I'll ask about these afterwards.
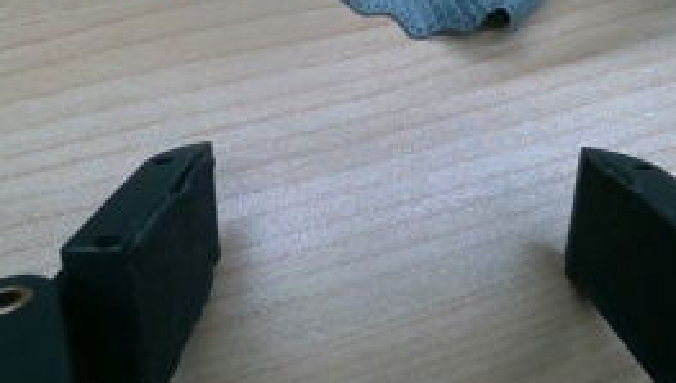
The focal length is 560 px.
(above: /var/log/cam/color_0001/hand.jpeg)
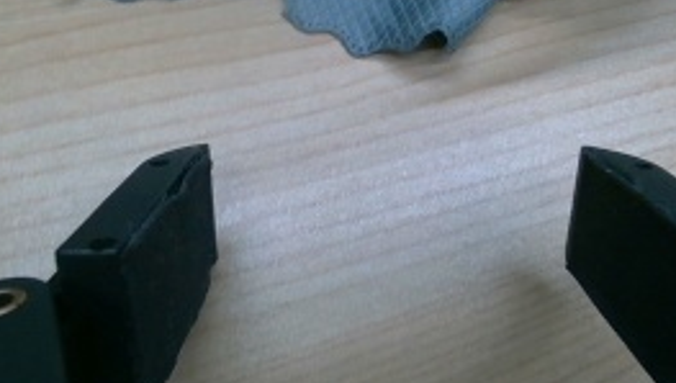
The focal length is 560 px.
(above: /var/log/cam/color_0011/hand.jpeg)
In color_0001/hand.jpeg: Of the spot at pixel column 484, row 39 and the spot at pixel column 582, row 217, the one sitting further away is the spot at pixel column 484, row 39.
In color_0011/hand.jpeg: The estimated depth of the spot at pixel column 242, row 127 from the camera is 121 millimetres.
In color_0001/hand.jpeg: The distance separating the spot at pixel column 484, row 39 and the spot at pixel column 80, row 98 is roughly 93 millimetres.
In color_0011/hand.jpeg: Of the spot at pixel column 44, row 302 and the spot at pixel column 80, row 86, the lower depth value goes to the spot at pixel column 44, row 302.
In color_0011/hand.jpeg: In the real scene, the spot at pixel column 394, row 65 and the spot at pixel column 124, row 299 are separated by 88 millimetres, point to point.
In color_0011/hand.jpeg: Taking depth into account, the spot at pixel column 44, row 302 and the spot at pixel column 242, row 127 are 65 millimetres apart.
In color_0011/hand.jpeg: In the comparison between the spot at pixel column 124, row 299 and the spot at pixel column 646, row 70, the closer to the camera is the spot at pixel column 124, row 299.
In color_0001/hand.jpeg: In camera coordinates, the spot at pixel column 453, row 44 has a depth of 129 millimetres.
